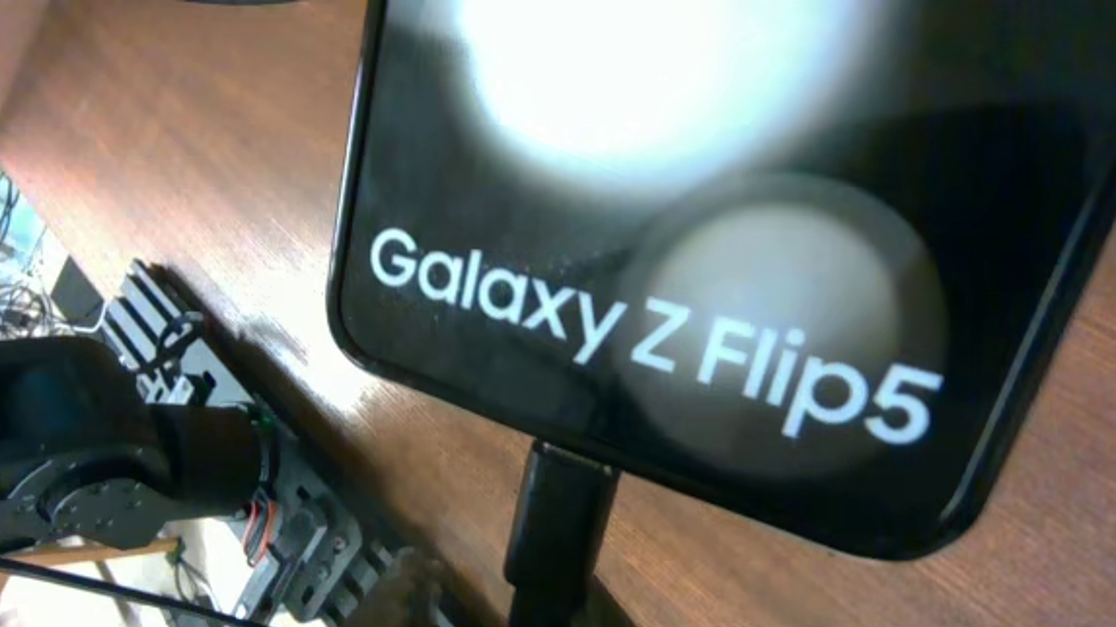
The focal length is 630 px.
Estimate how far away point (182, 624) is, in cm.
156.7
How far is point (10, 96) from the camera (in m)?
0.646
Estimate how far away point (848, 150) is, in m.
0.053
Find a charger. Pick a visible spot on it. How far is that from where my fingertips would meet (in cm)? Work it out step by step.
Where the fingertips would meet: at (494, 581), depth ≈ 9.5 cm
Charger: at (558, 524), depth ≈ 7.6 cm
Forward = object depth - fingertip depth = 7.6 - 9.5 = -1.9 cm
Right of the fingertips ≈ 0.8 cm
Down from the fingertips ≈ -1.4 cm
Straight-line distance = √(forward² + right² + down²) = √((-1.9)² + 0.8² + (-1.4)²) = 2.5 cm
